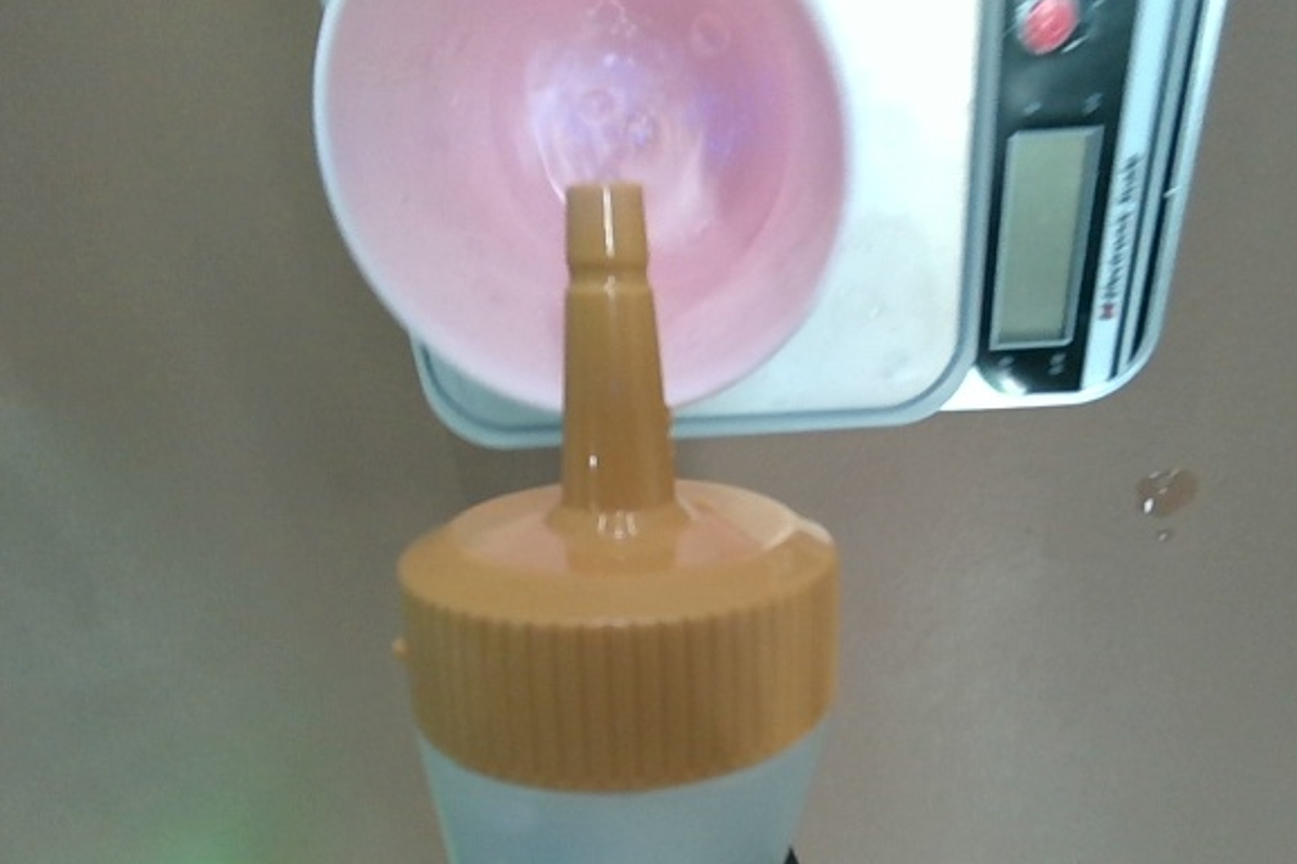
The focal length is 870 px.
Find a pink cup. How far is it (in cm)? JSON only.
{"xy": [465, 99], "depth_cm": 14.7}
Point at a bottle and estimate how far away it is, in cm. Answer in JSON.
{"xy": [620, 642], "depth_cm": 9.2}
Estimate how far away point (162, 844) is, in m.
0.390
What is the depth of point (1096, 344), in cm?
23.7
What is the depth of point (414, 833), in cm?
38.1
